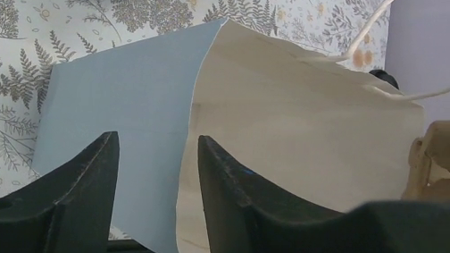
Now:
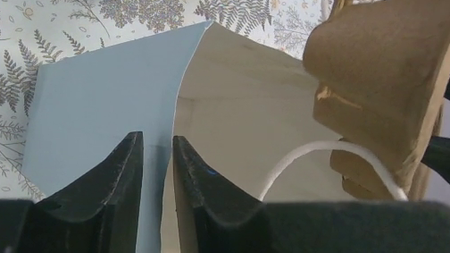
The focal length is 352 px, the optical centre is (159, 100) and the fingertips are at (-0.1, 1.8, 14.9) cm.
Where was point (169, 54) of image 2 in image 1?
[185, 50]
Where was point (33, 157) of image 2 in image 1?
[43, 153]
